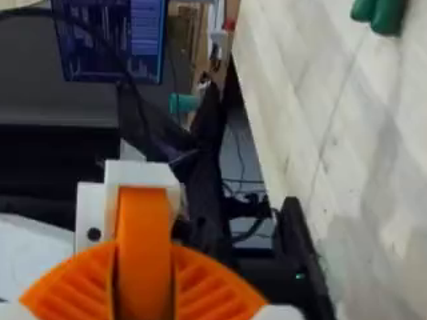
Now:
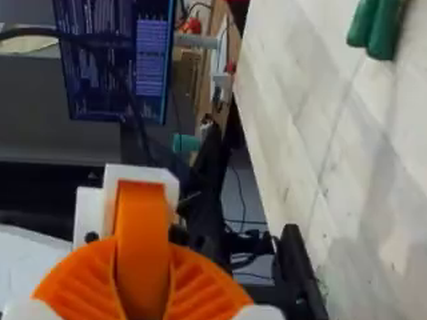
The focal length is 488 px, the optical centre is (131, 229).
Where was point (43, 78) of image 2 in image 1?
[36, 38]
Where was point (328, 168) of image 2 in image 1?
[330, 143]
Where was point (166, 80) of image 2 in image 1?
[162, 37]
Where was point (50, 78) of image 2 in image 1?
[42, 37]
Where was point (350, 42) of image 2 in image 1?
[354, 15]
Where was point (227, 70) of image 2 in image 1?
[225, 27]
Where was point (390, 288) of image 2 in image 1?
[390, 269]
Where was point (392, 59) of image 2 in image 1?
[398, 35]
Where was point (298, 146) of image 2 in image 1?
[299, 117]
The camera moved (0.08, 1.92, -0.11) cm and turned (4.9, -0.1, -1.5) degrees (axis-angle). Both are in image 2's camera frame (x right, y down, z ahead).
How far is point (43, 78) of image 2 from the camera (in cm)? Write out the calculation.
Same point in image 1: (36, 38)
Lens distortion: small
Corrected for the turn = (36, 38) rotated by (-4.9, 0.1, 1.5) degrees = (44, 82)
Parallax in y = 82 - 78 = 4 px, too small to triangulate
Depth by eye ~ 269.0 cm
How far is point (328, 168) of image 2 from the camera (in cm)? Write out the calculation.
Same point in image 1: (330, 143)
Lens distortion: small
Corrected for the turn = (330, 143) rotated by (-4.9, 0.1, 1.5) degrees = (330, 191)
Parallax in y = 191 - 168 = 23 px
Pixels from centre = 191 - 229 = -38 px
Depth = (focal length * move down - pixels from centre * move ahead) / parallax = (488 * 1.92 - (-38) * (-0.11)) / 23 = (936.96 - 4.18) / 23 = 932.78 / 23 = 40.6 cm
